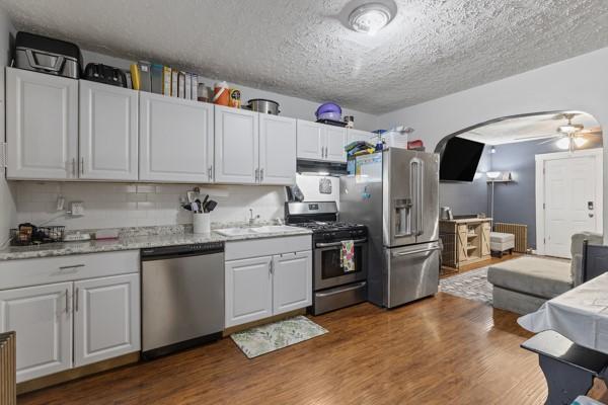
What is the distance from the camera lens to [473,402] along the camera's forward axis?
1764 millimetres

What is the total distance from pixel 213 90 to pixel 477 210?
21.4 ft

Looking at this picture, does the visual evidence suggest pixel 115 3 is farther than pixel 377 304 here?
No

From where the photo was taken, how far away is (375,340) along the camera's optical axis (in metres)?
2.55

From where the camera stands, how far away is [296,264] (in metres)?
2.95

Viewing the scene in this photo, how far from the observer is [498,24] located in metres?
2.15

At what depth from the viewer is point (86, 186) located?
2.48 metres

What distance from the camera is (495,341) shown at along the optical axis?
2529 mm

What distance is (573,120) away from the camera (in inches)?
186

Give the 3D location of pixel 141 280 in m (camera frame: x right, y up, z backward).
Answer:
(-1.25, -0.60, -2.15)

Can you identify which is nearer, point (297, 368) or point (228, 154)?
point (297, 368)

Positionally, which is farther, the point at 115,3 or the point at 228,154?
the point at 228,154

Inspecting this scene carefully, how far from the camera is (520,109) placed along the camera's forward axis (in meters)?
3.04

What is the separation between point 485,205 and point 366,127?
4459mm

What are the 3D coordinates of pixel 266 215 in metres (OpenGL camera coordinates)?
(-0.47, -0.16, -3.43)

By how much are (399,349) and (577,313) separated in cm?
149

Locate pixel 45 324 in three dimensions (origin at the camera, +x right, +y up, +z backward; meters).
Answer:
(-1.72, -0.81, -1.86)

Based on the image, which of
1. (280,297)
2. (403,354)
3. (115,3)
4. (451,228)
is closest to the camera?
(115,3)

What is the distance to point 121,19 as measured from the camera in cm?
208

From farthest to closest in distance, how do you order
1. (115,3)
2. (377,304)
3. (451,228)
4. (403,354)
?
(451,228), (377,304), (403,354), (115,3)

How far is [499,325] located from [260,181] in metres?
2.88

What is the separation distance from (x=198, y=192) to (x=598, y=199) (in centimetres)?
702

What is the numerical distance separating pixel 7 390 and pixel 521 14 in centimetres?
364
